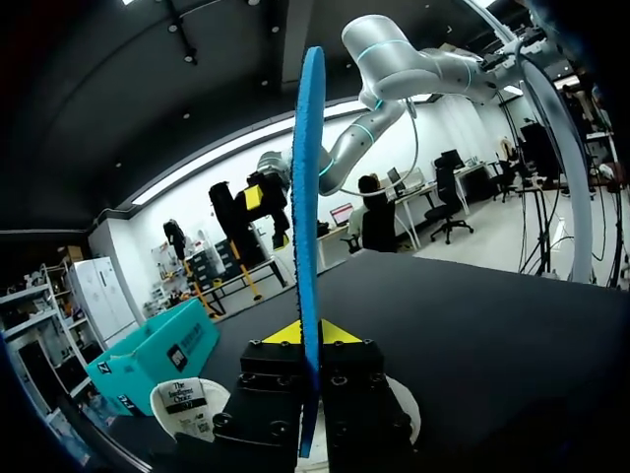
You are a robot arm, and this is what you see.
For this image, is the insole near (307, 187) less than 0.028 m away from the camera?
no
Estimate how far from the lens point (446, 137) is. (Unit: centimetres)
About 354.3 cm.
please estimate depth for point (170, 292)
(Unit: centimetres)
Depth: 279.4 cm.
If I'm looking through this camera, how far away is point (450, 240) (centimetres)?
Around 242.5 cm.
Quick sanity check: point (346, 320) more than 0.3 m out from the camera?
yes
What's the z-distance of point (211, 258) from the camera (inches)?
I'd say 105.4 in.
